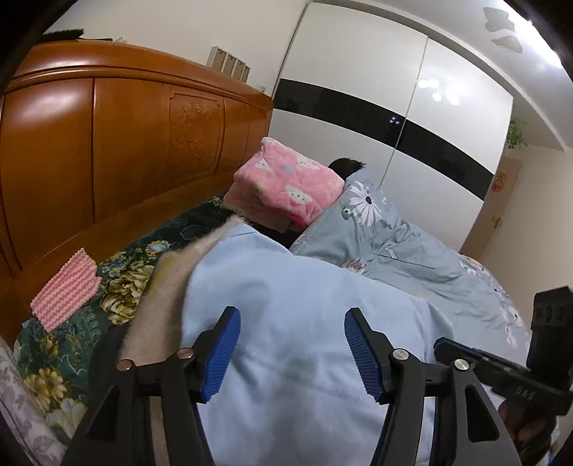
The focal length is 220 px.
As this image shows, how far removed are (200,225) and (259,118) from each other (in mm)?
831

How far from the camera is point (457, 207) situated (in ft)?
4.925

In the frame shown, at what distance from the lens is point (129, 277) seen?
46.6 centimetres

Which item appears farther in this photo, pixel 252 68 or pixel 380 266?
pixel 252 68

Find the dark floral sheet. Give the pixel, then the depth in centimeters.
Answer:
(118,287), 42.8 centimeters

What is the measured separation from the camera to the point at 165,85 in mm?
448

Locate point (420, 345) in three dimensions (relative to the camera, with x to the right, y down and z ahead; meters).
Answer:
(0.108, 0.077, 0.144)

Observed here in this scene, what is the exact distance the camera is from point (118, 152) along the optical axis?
1.278 feet

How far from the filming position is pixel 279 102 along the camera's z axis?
149.9 centimetres

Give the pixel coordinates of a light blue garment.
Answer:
(304, 287)

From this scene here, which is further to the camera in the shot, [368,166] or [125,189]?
[368,166]

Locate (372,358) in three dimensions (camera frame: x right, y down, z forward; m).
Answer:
(0.032, 0.041, 0.073)

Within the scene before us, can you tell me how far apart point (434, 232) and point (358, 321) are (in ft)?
6.648

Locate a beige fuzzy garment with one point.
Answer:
(168, 298)

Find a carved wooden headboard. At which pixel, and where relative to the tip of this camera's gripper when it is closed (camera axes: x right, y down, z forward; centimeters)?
(125,151), offset (-42.0, -29.2, 28.2)

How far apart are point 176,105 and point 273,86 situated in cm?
127.0

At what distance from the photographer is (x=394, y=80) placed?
3.902 ft

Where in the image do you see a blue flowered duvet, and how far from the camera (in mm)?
(412, 244), 833 mm

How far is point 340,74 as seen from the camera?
128.0 cm

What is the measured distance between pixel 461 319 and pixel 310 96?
1749 mm

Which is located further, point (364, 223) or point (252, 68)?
point (252, 68)

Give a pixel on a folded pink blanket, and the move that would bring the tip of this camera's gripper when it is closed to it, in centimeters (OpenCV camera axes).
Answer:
(290, 186), offset (0.6, -20.1, 43.1)

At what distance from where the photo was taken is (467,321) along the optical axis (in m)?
0.614
